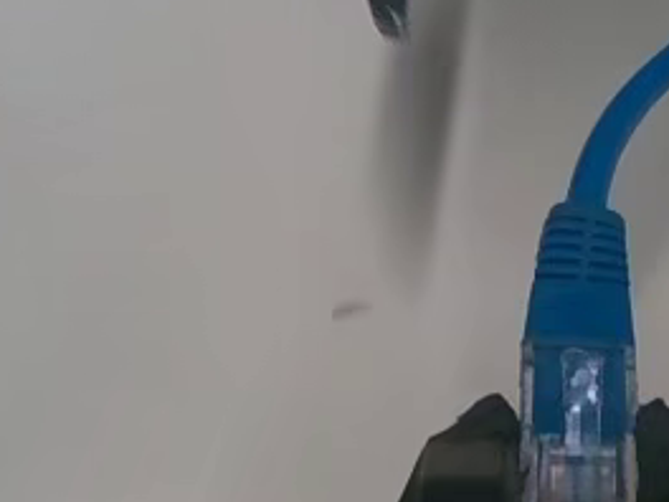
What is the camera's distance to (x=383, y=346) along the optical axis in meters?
0.159

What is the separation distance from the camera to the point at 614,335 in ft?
0.307

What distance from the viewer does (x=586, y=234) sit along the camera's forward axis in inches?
3.97

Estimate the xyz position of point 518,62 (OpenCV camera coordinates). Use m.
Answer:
(0.035, -0.035, 0.190)

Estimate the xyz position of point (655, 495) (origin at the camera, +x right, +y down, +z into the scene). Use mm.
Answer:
(25, 19, 76)

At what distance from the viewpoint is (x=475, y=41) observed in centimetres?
19.7

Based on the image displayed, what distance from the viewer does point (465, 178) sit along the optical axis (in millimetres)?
176

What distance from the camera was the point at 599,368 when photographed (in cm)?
9.1

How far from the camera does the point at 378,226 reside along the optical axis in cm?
17.5

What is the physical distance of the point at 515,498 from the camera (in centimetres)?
7.5

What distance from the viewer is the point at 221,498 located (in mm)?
150
